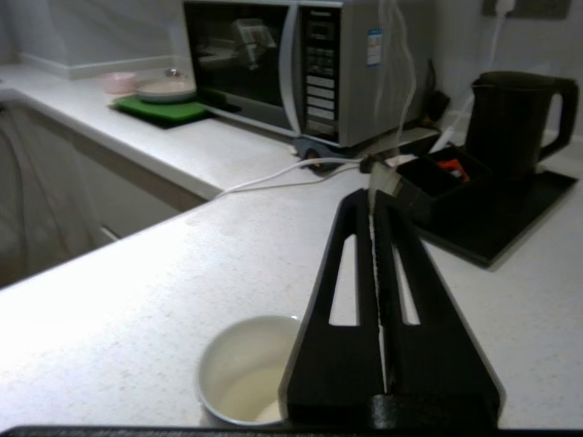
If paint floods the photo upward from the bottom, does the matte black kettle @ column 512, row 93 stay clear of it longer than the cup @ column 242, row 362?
yes
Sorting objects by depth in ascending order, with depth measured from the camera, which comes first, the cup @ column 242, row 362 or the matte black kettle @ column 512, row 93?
the cup
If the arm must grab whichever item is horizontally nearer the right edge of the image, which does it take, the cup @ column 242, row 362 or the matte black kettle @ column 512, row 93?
the matte black kettle
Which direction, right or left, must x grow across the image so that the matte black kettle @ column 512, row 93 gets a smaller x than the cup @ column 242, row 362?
left
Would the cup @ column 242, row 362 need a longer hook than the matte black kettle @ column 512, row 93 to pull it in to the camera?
no
